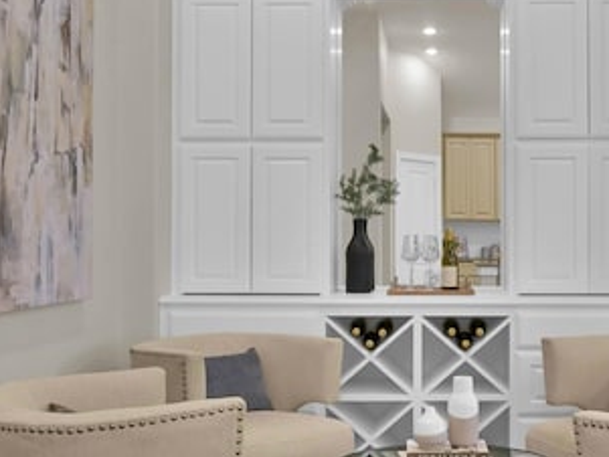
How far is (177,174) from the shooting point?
14.8 ft

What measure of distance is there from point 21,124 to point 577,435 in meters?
1.98

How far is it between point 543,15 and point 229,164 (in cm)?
154

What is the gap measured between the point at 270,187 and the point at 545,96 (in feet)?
4.22

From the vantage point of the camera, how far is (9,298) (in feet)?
10.3

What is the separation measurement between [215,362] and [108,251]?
0.70 m

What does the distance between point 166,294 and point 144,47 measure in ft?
3.51

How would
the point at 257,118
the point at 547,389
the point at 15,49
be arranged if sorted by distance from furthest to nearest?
the point at 257,118 → the point at 547,389 → the point at 15,49

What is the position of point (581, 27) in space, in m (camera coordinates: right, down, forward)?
(1.22, -0.89, 4.32)

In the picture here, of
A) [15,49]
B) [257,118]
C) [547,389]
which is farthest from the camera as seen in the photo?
[257,118]

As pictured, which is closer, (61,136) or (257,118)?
(61,136)

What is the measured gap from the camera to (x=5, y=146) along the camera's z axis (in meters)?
3.11

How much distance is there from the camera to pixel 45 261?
341 centimetres

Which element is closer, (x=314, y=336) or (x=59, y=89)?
(x=59, y=89)

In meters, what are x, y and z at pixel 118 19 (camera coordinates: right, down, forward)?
(-0.78, -0.89, 4.37)

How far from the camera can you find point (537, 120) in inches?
171

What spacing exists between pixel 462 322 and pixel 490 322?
0.13 meters

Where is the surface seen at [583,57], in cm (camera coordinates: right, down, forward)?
(123, -76, 432)

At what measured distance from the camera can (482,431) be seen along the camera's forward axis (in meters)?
4.36

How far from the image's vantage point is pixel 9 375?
10.5 feet

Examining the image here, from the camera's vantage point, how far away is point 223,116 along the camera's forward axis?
448 cm

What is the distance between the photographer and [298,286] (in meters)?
4.45

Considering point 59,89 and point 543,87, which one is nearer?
point 59,89
